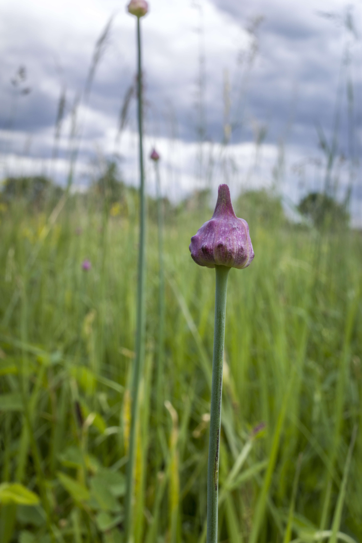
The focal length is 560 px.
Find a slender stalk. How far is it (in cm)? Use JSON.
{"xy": [161, 299], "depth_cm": 66.6}
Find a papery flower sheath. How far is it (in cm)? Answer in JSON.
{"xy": [222, 238], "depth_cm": 28.7}
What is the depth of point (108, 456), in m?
0.725
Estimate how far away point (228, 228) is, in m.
0.291
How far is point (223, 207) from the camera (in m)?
0.293
